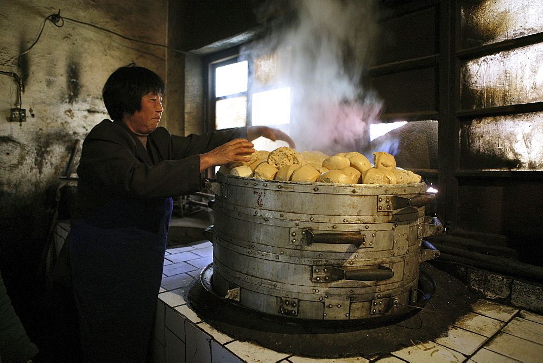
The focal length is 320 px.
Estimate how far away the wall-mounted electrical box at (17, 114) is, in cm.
500.4
